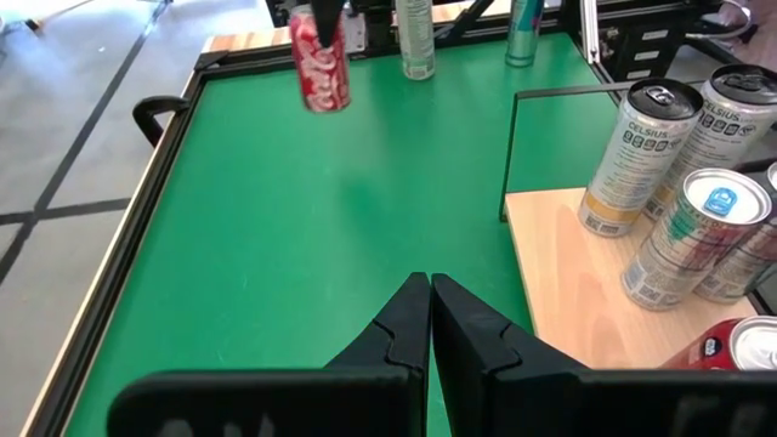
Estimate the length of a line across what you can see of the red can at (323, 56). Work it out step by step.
Real size ≈ 6.2 cm
Edge pixels: (295, 61), (345, 54)
Apparent size = sqrt((345 - 295)^2 + (61 - 54)^2) = 50 px
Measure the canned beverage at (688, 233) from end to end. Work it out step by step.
Real size ≈ 13.4 cm
Edge pixels: (627, 295), (745, 177)
Apparent size = sqrt((745 - 627)^2 + (295 - 177)^2) = 167 px
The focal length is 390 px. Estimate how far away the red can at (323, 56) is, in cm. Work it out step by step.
Depth = focal length * real size / apparent size = 390 * 6.2 / 50 = 48.4 cm
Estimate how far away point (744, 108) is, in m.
0.306
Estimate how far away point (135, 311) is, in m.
0.474
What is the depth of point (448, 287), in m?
0.095
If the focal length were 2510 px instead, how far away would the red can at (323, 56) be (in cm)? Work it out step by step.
Depth = focal length * real size / apparent size = 2510 * 6.2 / 50 = 311.2 cm
